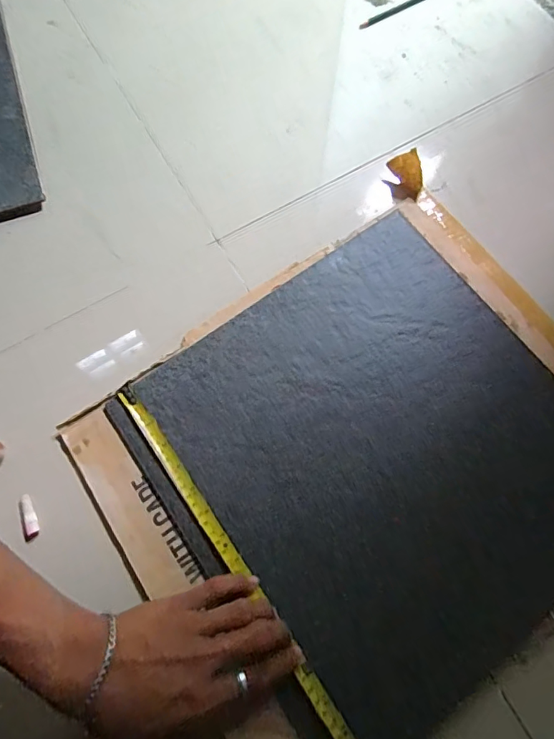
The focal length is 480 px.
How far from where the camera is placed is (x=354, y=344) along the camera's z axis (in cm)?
51.8

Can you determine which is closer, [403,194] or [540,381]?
[540,381]

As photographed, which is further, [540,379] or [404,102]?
[404,102]

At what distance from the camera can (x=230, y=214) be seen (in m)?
0.580

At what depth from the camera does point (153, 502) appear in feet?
1.594

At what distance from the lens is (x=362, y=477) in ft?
1.585

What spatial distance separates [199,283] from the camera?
1.837 feet

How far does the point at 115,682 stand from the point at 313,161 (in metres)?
0.560

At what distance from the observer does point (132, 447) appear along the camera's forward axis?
498mm

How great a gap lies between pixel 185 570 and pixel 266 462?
12.2cm

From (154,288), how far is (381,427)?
301 millimetres

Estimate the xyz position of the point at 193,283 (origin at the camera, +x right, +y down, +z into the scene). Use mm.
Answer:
(-98, -104, 561)

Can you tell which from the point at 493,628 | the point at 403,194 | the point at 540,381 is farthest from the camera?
the point at 403,194

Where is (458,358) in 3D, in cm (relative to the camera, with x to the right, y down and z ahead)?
(19.1, -1.3, 51.0)

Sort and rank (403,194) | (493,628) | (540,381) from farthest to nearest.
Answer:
(403,194) > (540,381) > (493,628)

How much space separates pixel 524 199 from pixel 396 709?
57.6 cm

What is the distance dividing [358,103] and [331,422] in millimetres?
429

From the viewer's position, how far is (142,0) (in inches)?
27.10

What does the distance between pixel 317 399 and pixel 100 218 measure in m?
0.346

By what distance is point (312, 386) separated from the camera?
50.9 centimetres

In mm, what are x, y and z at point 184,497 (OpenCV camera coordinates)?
(-89, 121, 480)

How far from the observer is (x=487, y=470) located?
1.570 feet

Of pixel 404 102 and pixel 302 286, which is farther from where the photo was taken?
pixel 404 102
